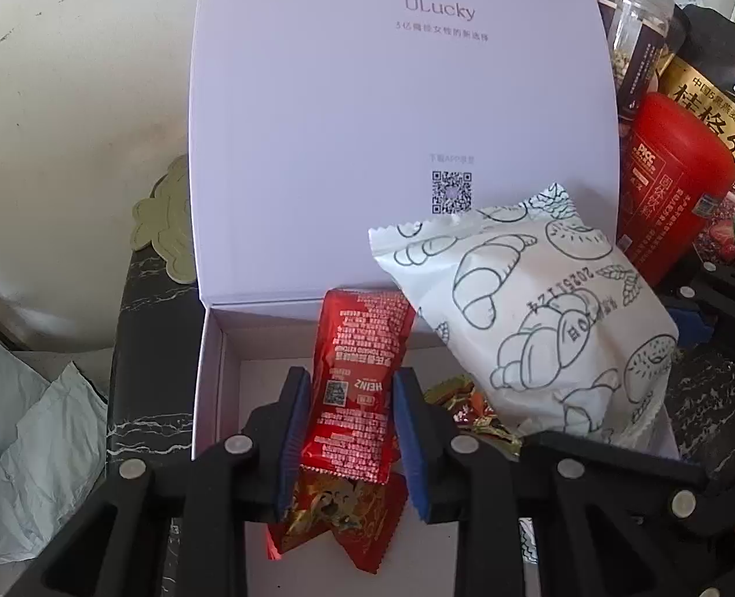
Estimate how far from the lens pixel [156, 189] is. Use cm. No need to be exact. Return JSON.
Answer: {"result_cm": 27}
Point to an open lilac box, then give the depth in cm. Return JSON.
Answer: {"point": [212, 374], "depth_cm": 14}
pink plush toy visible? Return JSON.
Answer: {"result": false}
Please determine how far apart pixel [506, 159] and pixel [550, 284] are. Use cm. No need to be exact. Return JSON.
Answer: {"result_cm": 9}
Give a pixel on a red Heinz ketchup sachet, and its distance along the optical axis in cm. Return JSON.
Answer: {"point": [356, 391], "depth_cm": 12}
